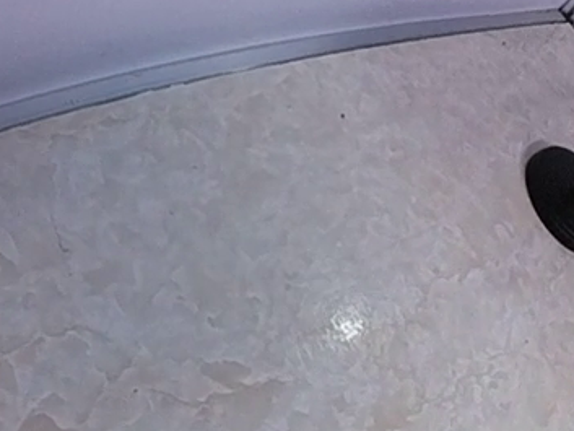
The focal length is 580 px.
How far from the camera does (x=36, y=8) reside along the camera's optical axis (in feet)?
1.02

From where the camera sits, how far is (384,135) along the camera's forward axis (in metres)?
0.46

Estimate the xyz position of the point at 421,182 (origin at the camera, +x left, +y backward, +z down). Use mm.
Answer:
(-106, -445, -26)

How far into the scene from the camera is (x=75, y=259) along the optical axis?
1.042ft

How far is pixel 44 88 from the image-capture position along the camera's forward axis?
1.241 feet

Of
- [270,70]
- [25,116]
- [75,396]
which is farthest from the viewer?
[270,70]

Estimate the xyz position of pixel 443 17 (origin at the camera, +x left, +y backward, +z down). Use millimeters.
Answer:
(-175, -600, -221)

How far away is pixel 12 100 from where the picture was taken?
1.208 feet

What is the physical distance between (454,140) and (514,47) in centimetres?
21.2

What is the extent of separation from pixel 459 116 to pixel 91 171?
0.33 m

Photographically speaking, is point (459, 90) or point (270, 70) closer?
point (270, 70)

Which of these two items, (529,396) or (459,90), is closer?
(529,396)

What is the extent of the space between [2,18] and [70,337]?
0.634 feet

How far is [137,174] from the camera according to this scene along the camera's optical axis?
1.178 ft

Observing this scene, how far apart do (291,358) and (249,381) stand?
0.101ft

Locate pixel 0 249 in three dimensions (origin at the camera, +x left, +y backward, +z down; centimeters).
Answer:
(16.5, -30.3, 1.9)

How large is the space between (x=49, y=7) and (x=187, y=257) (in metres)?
0.18

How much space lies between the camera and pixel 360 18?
1.720ft

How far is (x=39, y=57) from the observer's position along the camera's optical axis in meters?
0.35

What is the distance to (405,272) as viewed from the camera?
0.40m

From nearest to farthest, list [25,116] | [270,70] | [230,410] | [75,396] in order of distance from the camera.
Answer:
[75,396], [230,410], [25,116], [270,70]

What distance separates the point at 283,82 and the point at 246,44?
55 millimetres

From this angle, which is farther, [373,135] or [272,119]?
[373,135]
